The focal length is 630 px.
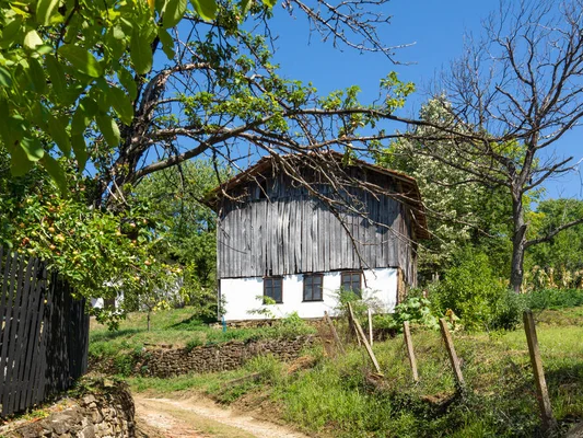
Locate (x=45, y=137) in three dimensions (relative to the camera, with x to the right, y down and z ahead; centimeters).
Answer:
(-330, -109, 847)

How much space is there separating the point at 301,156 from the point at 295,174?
267 millimetres

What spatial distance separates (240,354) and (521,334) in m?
9.20

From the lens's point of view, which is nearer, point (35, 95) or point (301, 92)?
point (35, 95)

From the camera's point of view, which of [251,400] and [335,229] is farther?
[335,229]

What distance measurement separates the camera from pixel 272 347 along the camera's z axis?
20.5m

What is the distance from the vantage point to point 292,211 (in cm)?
2814

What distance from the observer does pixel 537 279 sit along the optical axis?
1397 inches

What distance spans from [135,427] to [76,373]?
4.32ft

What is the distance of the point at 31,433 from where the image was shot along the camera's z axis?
19.9 ft

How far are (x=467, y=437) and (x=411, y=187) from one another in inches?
656

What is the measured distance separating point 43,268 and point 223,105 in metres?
3.21

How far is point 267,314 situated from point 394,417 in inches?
635

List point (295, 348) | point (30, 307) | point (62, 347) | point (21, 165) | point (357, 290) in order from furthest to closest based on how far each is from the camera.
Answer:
point (357, 290) > point (295, 348) > point (62, 347) > point (30, 307) > point (21, 165)

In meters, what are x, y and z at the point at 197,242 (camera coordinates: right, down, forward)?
(-6.07, 1.52, 40.86)

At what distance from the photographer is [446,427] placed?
9.99 meters

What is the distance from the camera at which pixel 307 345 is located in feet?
66.1

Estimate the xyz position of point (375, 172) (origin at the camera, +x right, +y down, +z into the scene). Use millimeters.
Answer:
(3359, -1854, 25374)

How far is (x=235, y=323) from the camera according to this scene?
28.0 meters

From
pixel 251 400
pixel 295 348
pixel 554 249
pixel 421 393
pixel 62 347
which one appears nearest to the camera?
pixel 62 347

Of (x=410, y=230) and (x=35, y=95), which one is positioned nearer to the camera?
(x=35, y=95)

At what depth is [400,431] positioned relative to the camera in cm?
1052

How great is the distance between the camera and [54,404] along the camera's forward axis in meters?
7.54
